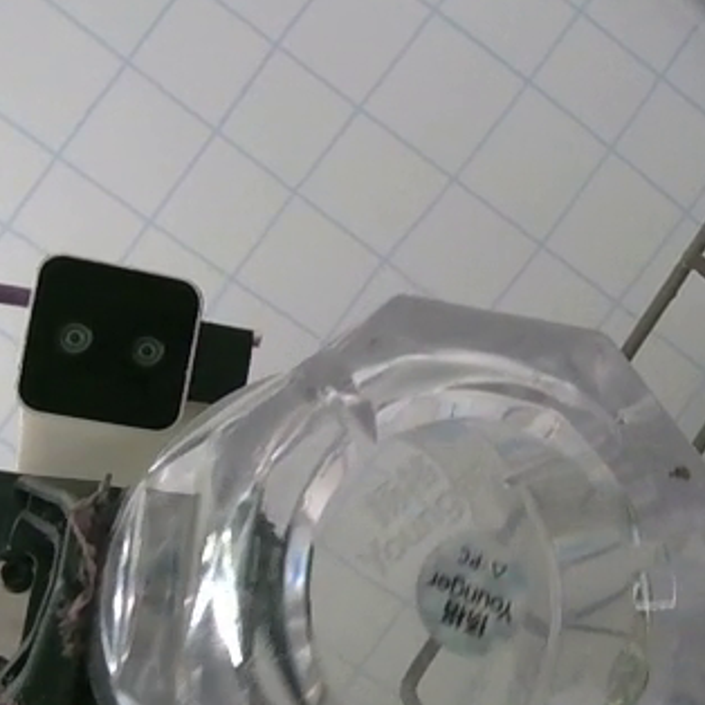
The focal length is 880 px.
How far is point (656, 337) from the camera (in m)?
0.71
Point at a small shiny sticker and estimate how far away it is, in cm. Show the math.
Pixel: (470, 580)
Endpoints: (471, 533), (471, 654)
Size in pixels = 654 - 533 = 121 px
Real size: about 1.3 cm
Distance from the camera = focal length * real size / size in pixels = 880 * 1.3 / 121 = 9.5 cm
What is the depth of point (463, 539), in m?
0.10
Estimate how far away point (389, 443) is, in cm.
9.5
